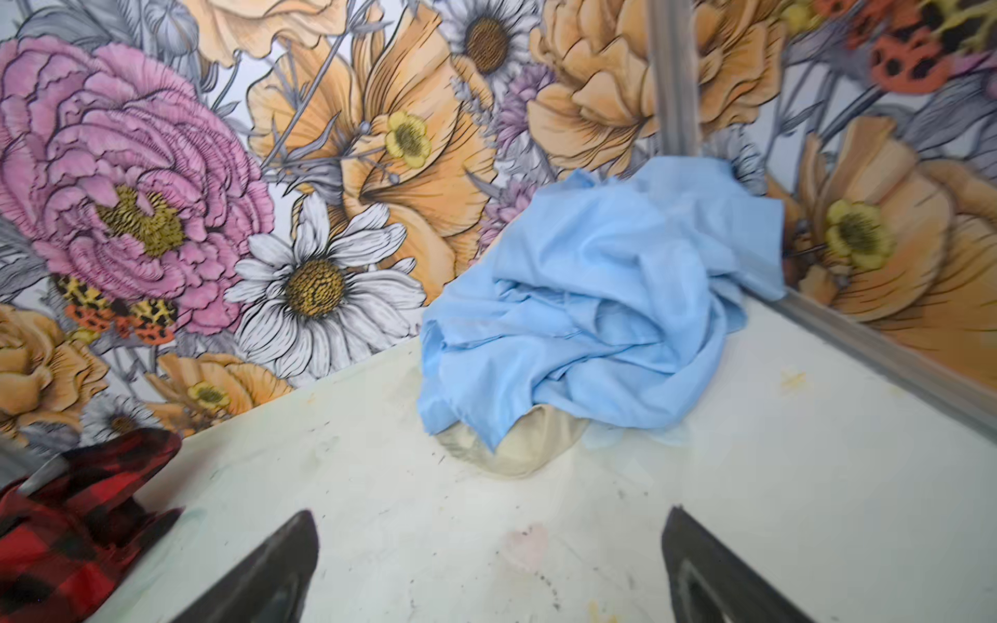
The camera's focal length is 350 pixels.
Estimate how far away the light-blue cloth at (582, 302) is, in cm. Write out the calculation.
Actual size ~ 36.4 cm
Opposite edges: (422, 324), (781, 276)
Size in the image = sqrt((781 - 422)**2 + (324 - 276)**2) = 362 px
Distance = focal length * actual size / size in the image = 350 * 36.4 / 362 = 35.2 cm
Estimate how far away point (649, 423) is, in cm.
26.9
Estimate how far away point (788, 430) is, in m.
0.250
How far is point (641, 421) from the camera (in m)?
0.269
